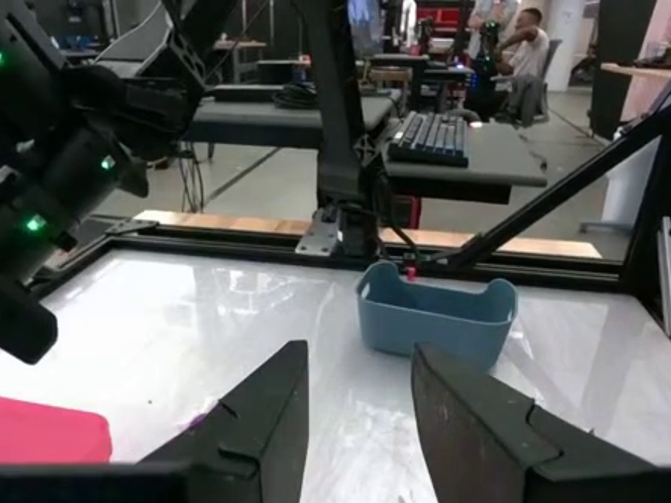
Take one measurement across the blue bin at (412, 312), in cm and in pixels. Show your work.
Actual size ≈ 14.1 cm
Opposite edges: (357, 300), (509, 328)
Apparent size = √((509 − 357)² + (328 − 300)²) = 155 px
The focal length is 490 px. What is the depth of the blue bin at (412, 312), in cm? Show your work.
Distance = focal length × actual size ÷ apparent size = 490 × 14.1 ÷ 155 = 44.6 cm
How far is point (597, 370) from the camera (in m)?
0.47
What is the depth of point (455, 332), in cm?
45.2
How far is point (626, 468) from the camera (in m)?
0.06
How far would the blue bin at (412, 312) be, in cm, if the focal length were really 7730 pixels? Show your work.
Distance = focal length × actual size ÷ apparent size = 7730 × 14.1 ÷ 155 = 703.2 cm
